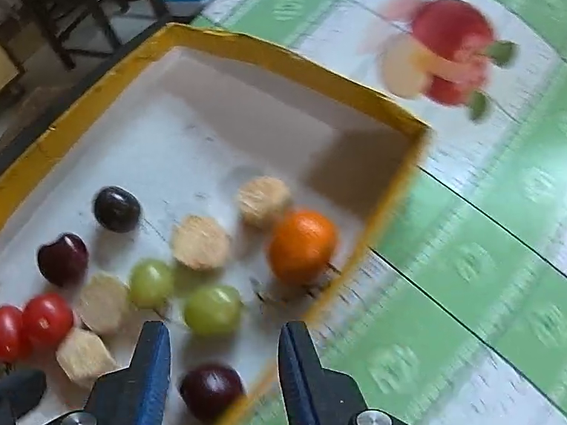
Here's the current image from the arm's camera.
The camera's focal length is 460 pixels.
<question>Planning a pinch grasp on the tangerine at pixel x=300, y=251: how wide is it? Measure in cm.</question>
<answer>Approximately 2.8 centimetres</answer>
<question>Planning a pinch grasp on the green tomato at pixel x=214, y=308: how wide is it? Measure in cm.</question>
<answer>Approximately 2.7 centimetres</answer>
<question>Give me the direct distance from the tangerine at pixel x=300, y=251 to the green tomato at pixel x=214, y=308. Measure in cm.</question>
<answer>Approximately 4.7 centimetres</answer>
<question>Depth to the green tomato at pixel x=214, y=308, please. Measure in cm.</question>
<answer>Approximately 20.5 centimetres</answer>
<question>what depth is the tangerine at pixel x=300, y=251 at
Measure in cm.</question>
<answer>Approximately 19.7 centimetres</answer>
